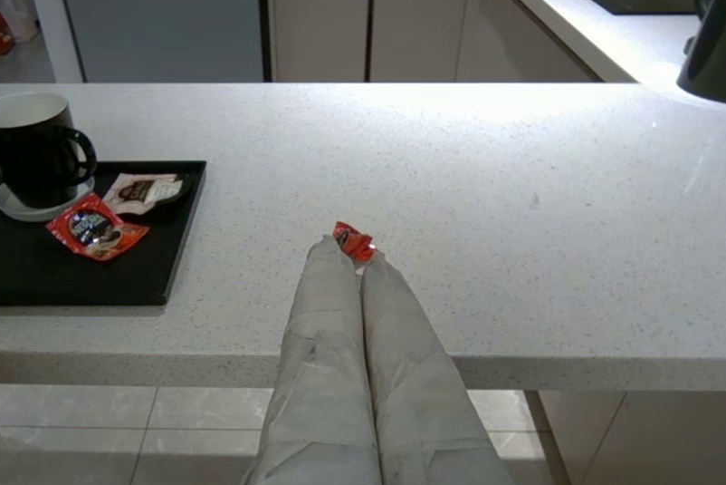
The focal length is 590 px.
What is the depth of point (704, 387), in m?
0.473
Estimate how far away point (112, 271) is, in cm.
53.1
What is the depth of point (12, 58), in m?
3.917
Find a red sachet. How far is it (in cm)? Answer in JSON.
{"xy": [90, 227], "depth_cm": 56.4}
